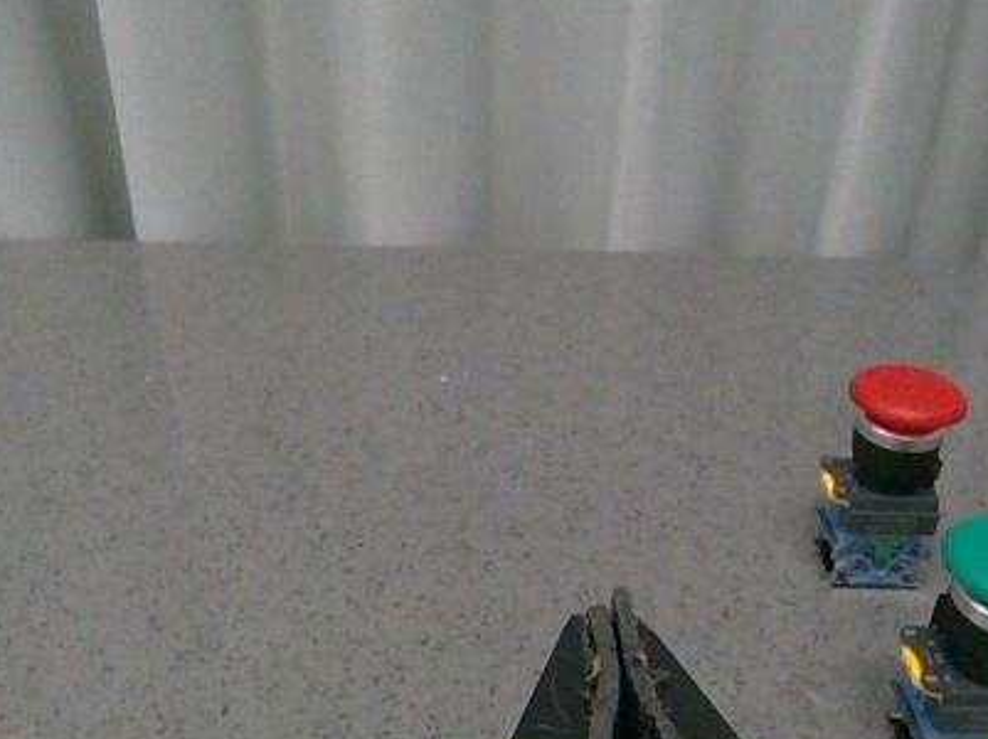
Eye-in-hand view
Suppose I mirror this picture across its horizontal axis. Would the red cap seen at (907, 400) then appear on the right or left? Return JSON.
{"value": "right"}
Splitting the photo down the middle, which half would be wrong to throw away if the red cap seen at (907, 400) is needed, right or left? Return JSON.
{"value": "right"}
